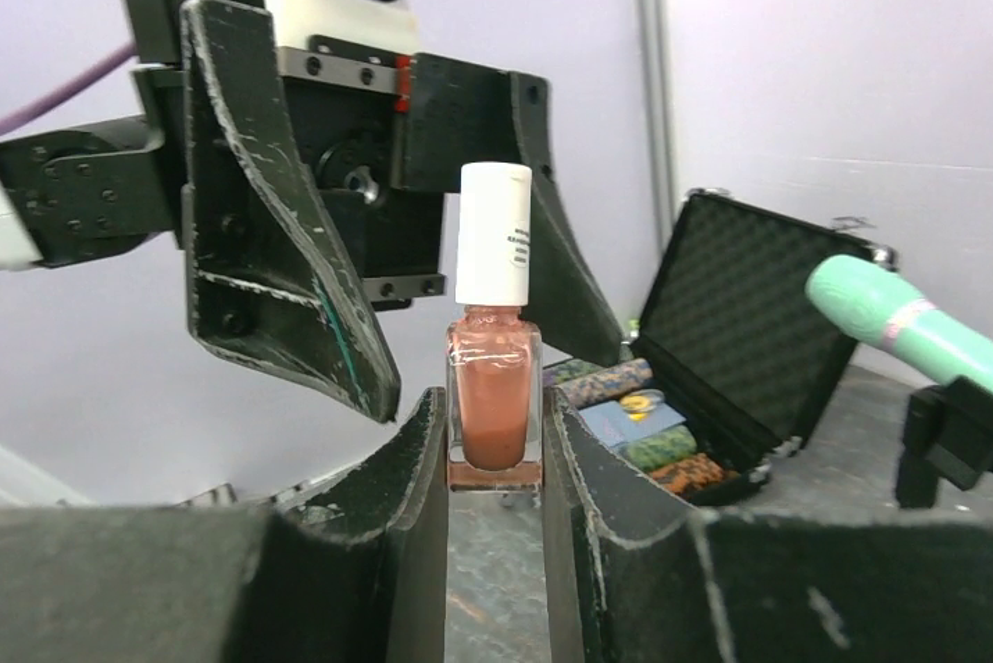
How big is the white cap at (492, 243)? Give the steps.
Actual span ≈ 3.1 cm
Endpoints: (490, 304), (496, 162)
Span in pixels = √((496 − 490)² + (304 − 162)²) = 142 px
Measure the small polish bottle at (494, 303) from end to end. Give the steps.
Actual span ≈ 6.9 cm
Endpoints: (494, 163), (494, 491)
Span in pixels = 491 − 163 = 328 px
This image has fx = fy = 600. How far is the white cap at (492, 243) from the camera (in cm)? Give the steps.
Distance = focal length × actual span ÷ span in pixels = 600 × 3.1 ÷ 142 = 13.1 cm
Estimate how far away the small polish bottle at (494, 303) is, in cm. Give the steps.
Distance = focal length × actual span ÷ span in pixels = 600 × 6.9 ÷ 328 = 12.6 cm
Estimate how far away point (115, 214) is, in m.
0.263
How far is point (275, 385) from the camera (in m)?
0.740
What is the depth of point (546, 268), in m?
0.227
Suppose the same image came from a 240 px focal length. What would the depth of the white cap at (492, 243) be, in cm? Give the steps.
Distance = focal length × actual span ÷ span in pixels = 240 × 3.1 ÷ 142 = 5.2 cm
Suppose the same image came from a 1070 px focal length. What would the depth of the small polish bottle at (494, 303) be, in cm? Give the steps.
Distance = focal length × actual span ÷ span in pixels = 1070 × 6.9 ÷ 328 = 22.5 cm
